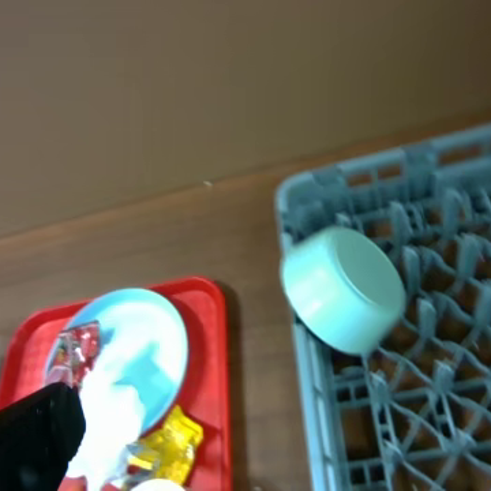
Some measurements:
Seen from the camera, the yellow snack wrapper at [164, 454] lies at a depth of 43.6 cm.
The tool-frame vertical offset from the gripper line to the yellow snack wrapper at [164, 454] comes out to 29.9 cm down.
The side of the gripper that the yellow snack wrapper at [164, 454] is on is the left.
